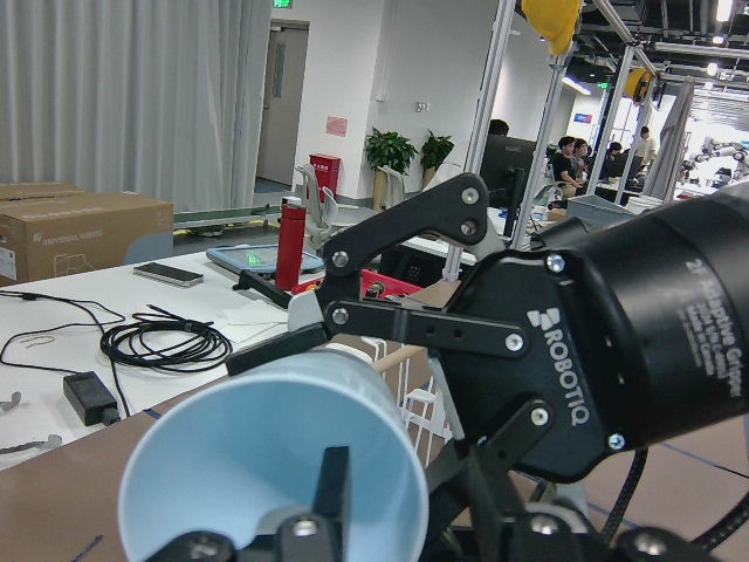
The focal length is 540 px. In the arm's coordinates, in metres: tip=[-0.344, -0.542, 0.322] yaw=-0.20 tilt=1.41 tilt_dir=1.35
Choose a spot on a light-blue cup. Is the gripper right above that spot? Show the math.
Light-blue cup: at (232, 457)
Where the gripper would land: below the image
Error right in the image: about -0.063 m
Error up in the image: about 0.037 m
Image right, in the arm's axes = (cos(yaw), sin(yaw)) = (cos(-0.20), sin(-0.20)) = (0.980, -0.199)
Image up, in the arm's axes = (-sin(yaw), cos(yaw)) = (0.199, 0.980)
Move = error right * image right + error up * image up = -0.063 * (0.980, -0.199) + 0.037 * (0.199, 0.980) = (-0.054, 0.049) m
New position = tip + move = (-0.344, -0.542) + (-0.054, 0.049) = (-0.398, -0.493) m
Distance to move = sqrt((-0.054)^2 + 0.049^2) = 0.073 m
Lined up (within 0.02 m)? 0.073 >= 0.02, so no
